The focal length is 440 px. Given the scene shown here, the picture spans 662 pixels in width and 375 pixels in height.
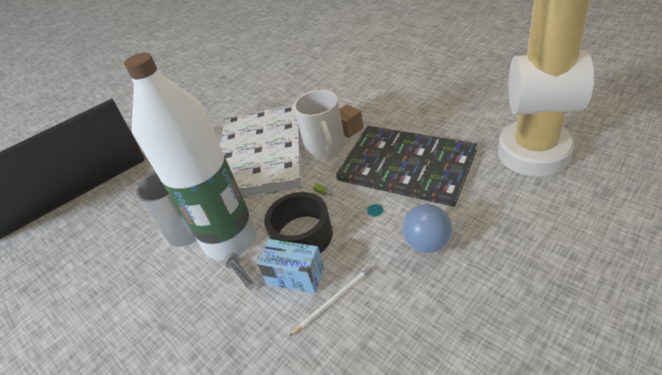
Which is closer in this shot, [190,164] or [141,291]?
[190,164]

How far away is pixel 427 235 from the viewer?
57.1 centimetres

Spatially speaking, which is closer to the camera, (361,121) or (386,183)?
(386,183)

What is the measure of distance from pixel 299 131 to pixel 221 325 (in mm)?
407

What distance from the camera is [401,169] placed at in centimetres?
72.1

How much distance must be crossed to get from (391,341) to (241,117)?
0.547 meters

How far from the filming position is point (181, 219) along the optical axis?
664 millimetres

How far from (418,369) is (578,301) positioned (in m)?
0.212

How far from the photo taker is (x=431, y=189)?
2.227 feet

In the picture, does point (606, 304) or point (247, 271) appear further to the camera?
point (247, 271)

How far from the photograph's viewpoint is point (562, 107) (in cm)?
60.4

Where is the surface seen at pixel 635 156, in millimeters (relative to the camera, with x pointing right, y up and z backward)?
(467, 47, -677)

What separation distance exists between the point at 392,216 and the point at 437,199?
7.3cm

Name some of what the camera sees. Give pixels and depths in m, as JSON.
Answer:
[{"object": "plug", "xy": [322, 190], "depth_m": 0.721}, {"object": "bolt", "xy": [234, 264], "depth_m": 0.636}, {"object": "bottle", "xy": [189, 160], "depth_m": 0.533}, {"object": "ball", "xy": [427, 228], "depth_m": 0.571}]

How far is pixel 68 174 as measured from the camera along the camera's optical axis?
2.515ft

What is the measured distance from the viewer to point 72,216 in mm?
794

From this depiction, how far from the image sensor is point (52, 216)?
2.637ft

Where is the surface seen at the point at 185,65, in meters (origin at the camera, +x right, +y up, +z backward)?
(-0.379, 0.318, -1.150)
